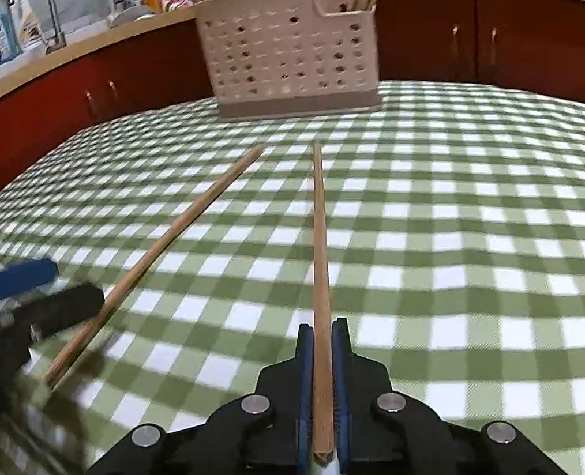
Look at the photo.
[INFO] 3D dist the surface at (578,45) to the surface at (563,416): 24.2 inches
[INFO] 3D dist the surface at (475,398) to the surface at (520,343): 1.2 inches
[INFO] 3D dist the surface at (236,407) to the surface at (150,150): 14.1 inches
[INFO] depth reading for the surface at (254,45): 12.6 inches
